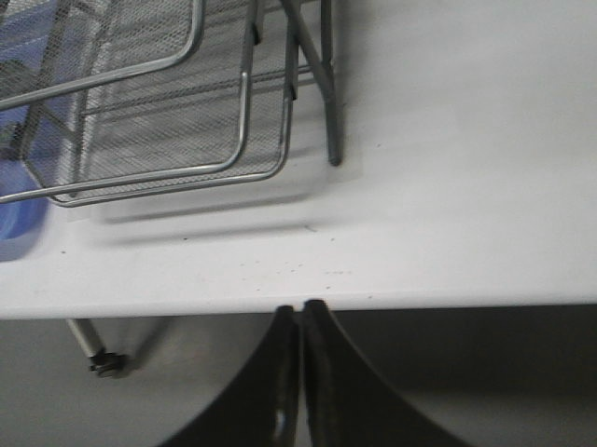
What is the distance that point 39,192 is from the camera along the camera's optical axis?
0.375 meters

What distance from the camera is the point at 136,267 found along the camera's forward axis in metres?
0.415

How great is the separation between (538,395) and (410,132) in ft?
2.520

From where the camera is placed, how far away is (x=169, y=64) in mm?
249

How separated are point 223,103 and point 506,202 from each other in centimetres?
25.4

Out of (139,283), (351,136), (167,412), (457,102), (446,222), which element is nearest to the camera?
(446,222)

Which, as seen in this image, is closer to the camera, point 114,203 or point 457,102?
point 457,102

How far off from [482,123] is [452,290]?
4.92 inches

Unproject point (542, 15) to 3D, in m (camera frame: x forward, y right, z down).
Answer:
(0.350, 0.187, -0.149)

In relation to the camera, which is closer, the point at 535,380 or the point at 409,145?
the point at 409,145

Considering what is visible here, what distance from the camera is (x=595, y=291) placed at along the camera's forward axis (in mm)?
275

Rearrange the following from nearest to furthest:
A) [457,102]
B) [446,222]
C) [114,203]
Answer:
[446,222], [457,102], [114,203]

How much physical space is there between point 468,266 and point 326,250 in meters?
0.102

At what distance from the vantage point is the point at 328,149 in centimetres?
37.0

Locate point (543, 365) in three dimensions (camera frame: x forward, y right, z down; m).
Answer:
(0.900, 0.481, 0.297)

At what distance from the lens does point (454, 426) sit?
92.7 cm

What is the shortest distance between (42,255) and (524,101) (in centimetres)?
45.7

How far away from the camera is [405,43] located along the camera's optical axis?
388 mm

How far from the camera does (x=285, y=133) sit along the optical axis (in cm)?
32.5

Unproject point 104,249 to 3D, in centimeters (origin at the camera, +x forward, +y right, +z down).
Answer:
(43.7, -18.0, 3.4)

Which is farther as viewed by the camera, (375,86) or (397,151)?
(375,86)

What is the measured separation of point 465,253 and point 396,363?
775 mm

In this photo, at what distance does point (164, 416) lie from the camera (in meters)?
1.206
